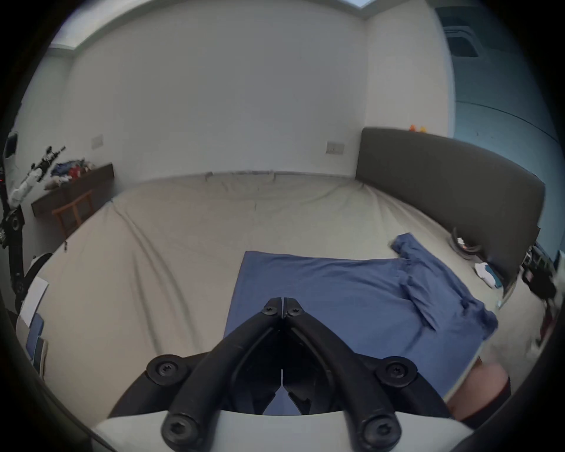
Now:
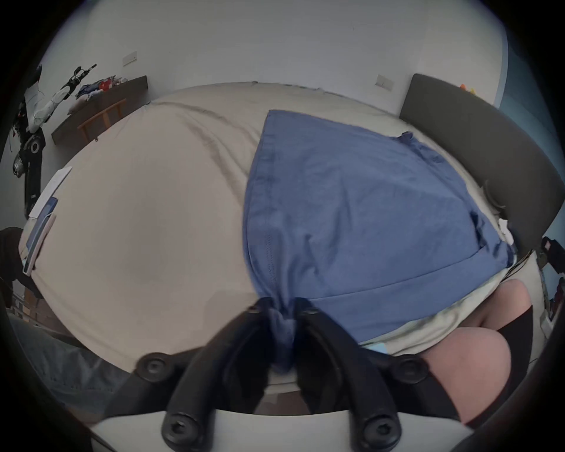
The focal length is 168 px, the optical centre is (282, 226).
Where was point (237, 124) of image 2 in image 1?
[167, 286]
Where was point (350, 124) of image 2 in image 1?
[287, 242]
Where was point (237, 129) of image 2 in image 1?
[165, 296]
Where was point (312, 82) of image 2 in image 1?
[264, 166]
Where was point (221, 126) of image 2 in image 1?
[153, 289]
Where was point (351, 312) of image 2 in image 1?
out of view
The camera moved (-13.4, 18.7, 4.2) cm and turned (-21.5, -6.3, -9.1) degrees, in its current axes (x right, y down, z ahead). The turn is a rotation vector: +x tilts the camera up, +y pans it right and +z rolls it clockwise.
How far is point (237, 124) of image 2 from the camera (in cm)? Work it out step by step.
In image 1: (167, 286)
Lens distortion: too large to triangulate
Estimated depth ≈ 30.6 cm
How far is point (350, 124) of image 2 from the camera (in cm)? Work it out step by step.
In image 1: (287, 242)
Lens distortion: too large to triangulate
Estimated depth ≈ 42.7 cm
